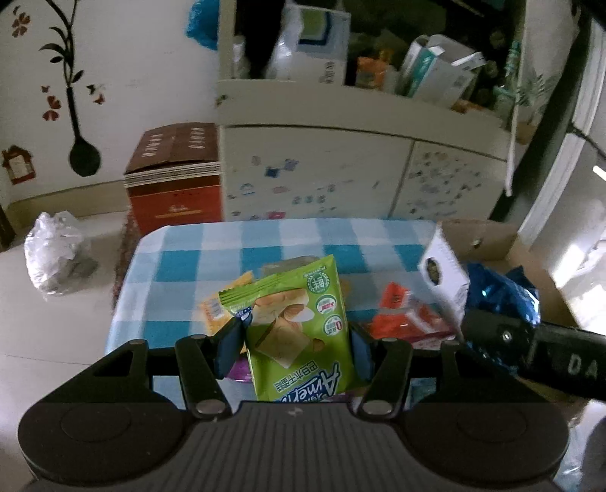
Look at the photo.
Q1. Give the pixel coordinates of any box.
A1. [447, 273]

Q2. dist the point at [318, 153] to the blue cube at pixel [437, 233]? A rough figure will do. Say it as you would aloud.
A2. No blue cube visible

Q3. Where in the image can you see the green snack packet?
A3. [299, 329]

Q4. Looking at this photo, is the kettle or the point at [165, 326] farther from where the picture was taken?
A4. No kettle in view

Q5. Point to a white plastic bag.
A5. [52, 253]

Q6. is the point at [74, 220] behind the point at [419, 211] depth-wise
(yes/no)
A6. Yes

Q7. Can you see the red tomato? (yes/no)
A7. No

